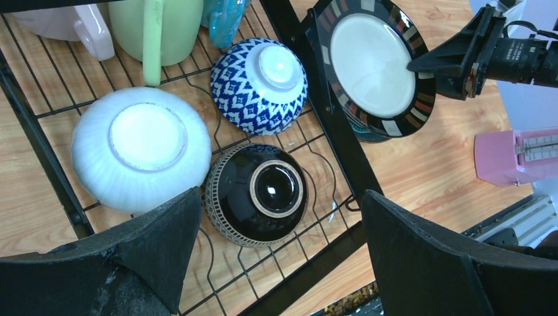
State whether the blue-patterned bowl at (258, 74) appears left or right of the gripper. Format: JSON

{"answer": "left"}

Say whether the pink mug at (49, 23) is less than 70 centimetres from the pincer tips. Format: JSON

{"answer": true}

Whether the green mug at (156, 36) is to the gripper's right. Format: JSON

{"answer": false}

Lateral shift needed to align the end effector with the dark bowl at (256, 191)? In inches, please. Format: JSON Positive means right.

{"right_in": -0.9}

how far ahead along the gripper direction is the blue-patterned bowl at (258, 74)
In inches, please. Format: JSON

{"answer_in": 6.6}

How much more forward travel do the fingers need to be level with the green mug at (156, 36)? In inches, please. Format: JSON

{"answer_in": 5.4}

